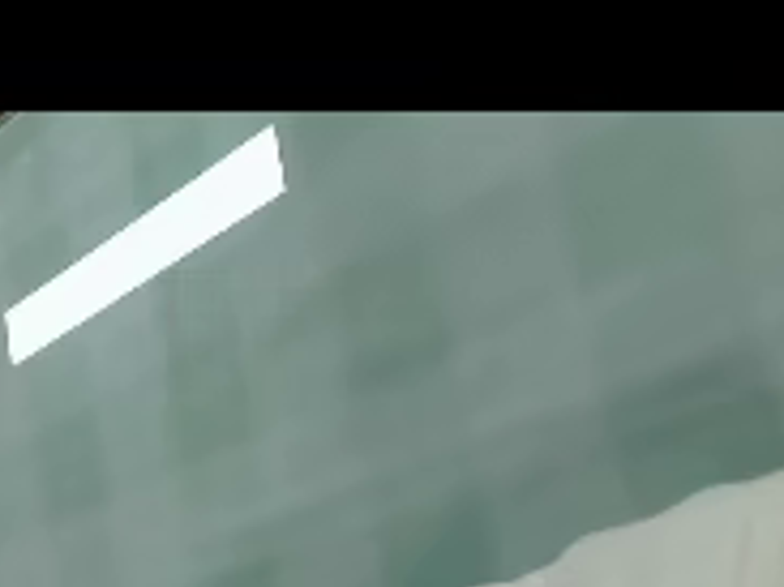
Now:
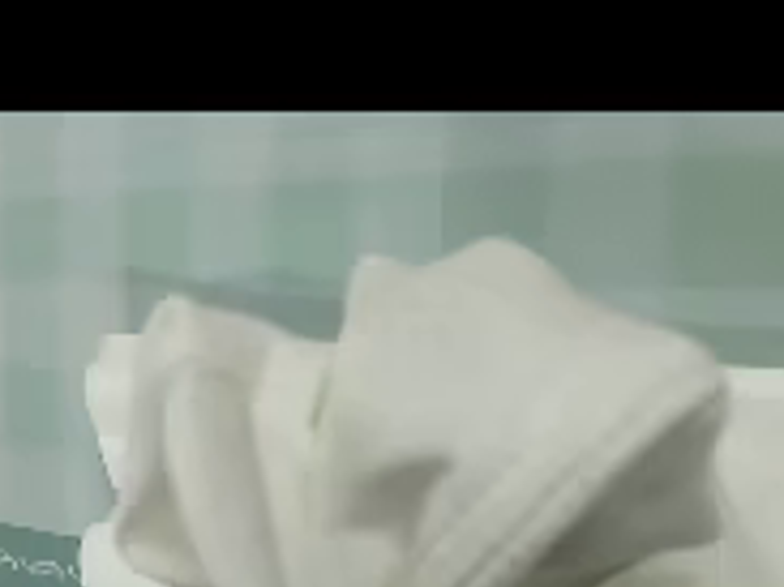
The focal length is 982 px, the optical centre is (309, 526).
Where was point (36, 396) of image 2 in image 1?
out of view
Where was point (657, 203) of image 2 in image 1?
out of view
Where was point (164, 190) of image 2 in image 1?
out of view
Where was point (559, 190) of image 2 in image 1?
out of view
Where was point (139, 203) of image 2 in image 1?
out of view
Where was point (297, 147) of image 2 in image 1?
out of view
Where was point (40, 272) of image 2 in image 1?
out of view
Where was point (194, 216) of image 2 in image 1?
out of view
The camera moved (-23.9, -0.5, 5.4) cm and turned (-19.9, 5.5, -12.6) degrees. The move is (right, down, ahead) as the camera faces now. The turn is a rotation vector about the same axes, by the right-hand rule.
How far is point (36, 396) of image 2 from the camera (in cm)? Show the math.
Match in image 1: out of view, so can't triangulate
Estimated depth ≈ 49.1 cm
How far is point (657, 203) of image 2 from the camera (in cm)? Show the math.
Match in image 1: out of view, so can't triangulate
Estimated depth ≈ 31.5 cm
